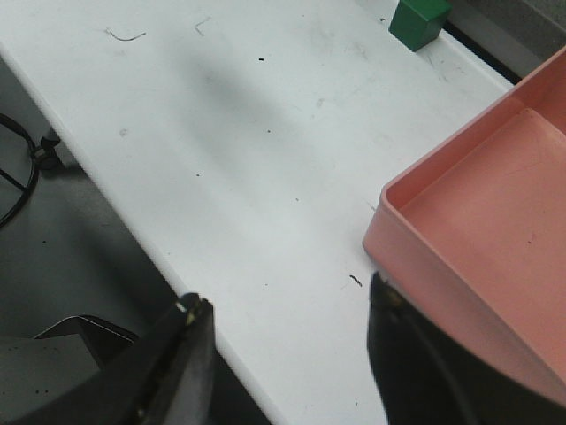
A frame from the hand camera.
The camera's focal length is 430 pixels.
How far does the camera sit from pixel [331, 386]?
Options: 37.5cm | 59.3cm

37.5cm

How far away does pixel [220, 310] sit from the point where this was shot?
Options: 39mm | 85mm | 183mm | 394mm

394mm

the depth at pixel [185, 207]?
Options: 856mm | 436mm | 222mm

436mm

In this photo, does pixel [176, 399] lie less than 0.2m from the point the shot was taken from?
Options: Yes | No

Yes

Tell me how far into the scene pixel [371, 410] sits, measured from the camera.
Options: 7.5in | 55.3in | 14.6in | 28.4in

14.6in

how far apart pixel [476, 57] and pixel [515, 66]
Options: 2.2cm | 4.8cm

4.8cm

